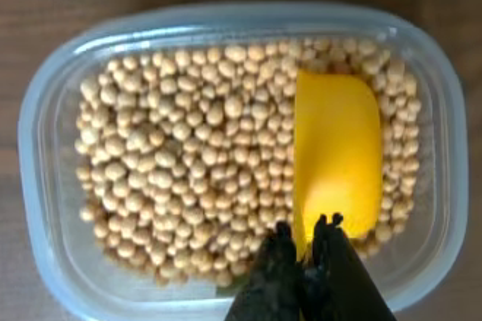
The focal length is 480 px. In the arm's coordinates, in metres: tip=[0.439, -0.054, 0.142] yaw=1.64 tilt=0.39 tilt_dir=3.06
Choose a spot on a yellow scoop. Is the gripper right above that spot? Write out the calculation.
Yellow scoop: at (336, 120)
Going straight down, the gripper lands at: (277, 178)
Offset right in the image: about 0.020 m
Offset up in the image: about 0.025 m
Image right, in the arm's axes = (cos(yaw), sin(yaw)) = (cos(1.64), sin(1.64)) = (-0.069, 0.998)
Image up, in the arm's axes = (-sin(yaw), cos(yaw)) = (-0.998, -0.069)
Move = offset right * image right + offset up * image up = 0.020 * (-0.069, 0.998) + 0.025 * (-0.998, -0.069) = (-0.026, 0.018) m
New position = tip + move = (0.439, -0.054) + (-0.026, 0.018) = (0.413, -0.036) m
Distance to move = sqrt((-0.026)^2 + 0.018^2) = 0.032 m
Lined up (within 0.02 m)? 0.032 >= 0.02, so no
